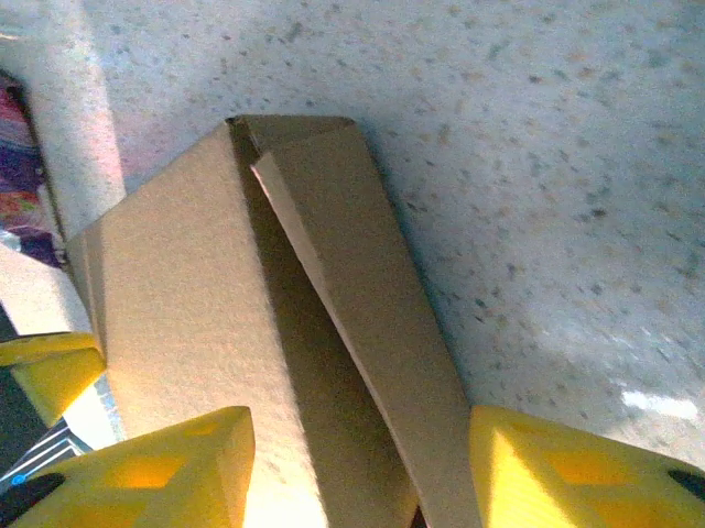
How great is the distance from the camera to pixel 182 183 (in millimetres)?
127

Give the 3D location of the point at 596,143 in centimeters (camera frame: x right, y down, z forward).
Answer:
(5.5, -2.8, 9.7)

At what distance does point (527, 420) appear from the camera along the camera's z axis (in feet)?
0.27

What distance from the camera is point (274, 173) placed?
99 mm

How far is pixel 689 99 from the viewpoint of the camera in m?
0.09

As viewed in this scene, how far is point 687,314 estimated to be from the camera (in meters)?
0.10

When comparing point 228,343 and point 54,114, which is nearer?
point 228,343

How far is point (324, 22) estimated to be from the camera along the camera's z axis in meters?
0.13

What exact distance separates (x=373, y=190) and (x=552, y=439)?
0.08 metres

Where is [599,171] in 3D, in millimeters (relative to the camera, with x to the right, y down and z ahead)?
(57, -23, 99)

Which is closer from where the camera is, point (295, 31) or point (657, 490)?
point (657, 490)

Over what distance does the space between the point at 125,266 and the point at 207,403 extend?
0.230ft

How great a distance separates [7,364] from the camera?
0.686ft

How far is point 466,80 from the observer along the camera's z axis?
109 mm

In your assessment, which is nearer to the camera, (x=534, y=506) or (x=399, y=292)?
(x=534, y=506)

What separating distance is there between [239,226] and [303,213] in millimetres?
18

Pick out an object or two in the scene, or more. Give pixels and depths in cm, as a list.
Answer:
- purple snack packet (17, 165): 29.3 cm

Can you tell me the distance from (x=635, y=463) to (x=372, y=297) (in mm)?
69
